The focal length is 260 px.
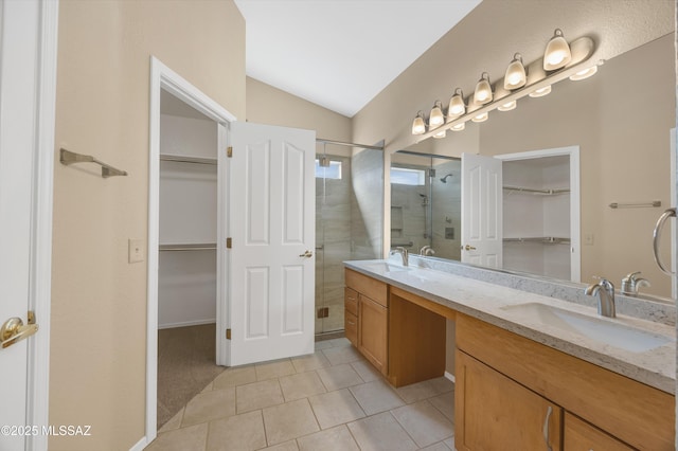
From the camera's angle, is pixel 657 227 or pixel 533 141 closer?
pixel 657 227

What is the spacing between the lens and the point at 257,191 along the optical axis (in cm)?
229

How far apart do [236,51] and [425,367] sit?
318cm

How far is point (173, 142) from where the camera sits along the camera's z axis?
315cm

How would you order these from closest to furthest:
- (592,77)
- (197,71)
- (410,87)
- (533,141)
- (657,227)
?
(657,227)
(592,77)
(533,141)
(197,71)
(410,87)

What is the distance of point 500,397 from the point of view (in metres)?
1.09

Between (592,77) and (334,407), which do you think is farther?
(334,407)

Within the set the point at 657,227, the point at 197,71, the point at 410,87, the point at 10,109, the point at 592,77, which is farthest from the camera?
the point at 410,87

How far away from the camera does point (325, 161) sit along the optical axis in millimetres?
3117

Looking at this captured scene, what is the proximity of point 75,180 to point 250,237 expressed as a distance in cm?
129

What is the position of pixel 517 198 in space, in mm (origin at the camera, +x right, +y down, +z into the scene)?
(1121, -170, 1643)

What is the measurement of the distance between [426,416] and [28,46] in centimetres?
249

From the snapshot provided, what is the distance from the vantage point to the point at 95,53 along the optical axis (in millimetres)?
1124

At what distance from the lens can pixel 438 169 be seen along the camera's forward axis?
2359 millimetres

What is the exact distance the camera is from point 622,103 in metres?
1.18

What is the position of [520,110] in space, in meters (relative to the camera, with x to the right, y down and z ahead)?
(1.13, -0.72, 1.63)

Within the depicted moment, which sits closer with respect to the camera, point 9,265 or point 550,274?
point 9,265

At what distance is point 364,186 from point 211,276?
2.30 metres

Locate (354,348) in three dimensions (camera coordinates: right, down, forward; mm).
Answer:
(152, 1224, 2594)

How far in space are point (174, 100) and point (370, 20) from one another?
6.91 ft

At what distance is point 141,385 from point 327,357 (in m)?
1.44

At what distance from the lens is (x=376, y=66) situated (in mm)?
2762

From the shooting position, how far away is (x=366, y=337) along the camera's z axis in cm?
223
